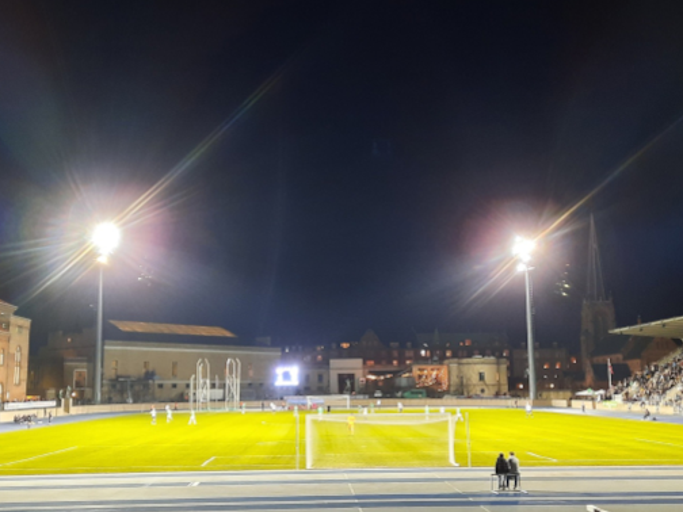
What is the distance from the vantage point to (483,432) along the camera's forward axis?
41.2m

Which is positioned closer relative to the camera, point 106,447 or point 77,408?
point 106,447

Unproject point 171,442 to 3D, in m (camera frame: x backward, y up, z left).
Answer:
(-36.18, -11.71, 10.62)

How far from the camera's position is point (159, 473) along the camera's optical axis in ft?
78.2

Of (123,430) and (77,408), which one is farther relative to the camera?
(77,408)

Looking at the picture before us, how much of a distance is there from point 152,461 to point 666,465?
23.1m

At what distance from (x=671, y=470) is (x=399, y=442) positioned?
52.8 feet

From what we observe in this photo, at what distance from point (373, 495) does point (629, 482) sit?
372 inches

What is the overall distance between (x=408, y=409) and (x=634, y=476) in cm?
5457

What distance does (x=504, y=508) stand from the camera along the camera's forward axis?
1628cm

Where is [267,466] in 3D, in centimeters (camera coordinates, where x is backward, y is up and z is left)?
(-2547, -936, 327)

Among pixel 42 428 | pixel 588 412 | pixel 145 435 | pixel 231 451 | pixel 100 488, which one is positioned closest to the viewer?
pixel 100 488

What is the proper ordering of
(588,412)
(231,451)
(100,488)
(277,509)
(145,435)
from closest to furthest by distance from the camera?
(277,509)
(100,488)
(231,451)
(145,435)
(588,412)

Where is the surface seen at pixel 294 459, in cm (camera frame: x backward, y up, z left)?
(-2788, -991, 226)

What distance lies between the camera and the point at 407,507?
16.7 meters

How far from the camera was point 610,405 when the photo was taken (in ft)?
224

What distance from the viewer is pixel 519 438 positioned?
121 ft

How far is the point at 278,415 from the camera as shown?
65.6 metres

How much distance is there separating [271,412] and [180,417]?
43.3 feet

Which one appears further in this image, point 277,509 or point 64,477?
point 64,477

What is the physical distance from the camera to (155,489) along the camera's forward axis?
66.0 feet

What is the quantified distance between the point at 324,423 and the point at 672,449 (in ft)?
93.8

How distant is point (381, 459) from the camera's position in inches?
1083
